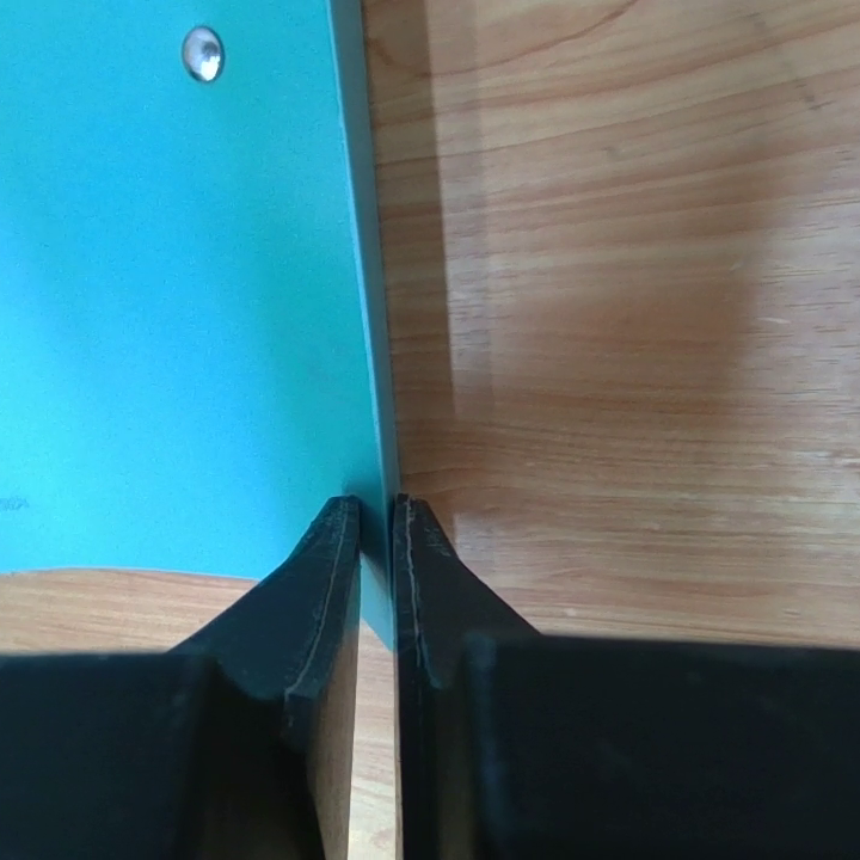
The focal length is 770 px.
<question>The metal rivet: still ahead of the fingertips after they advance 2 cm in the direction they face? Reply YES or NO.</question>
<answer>YES</answer>
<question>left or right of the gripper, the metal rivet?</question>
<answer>left</answer>
